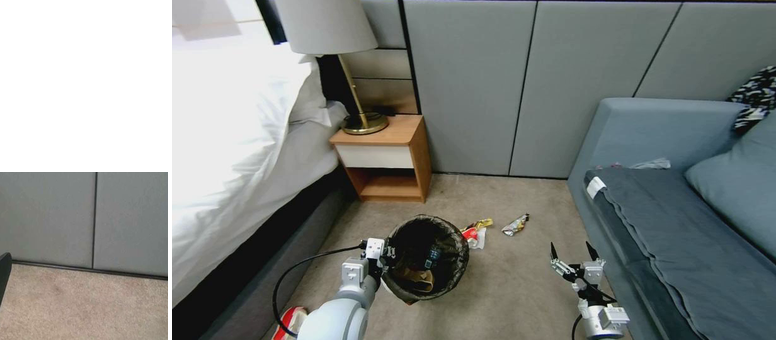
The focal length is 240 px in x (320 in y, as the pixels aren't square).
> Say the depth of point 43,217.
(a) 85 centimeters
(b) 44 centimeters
(a) 85 centimeters
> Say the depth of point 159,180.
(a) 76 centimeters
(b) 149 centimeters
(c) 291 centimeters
(a) 76 centimeters
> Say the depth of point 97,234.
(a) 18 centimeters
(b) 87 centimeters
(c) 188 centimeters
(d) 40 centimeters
(b) 87 centimeters
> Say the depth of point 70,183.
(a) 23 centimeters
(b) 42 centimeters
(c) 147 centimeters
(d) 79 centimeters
(d) 79 centimeters
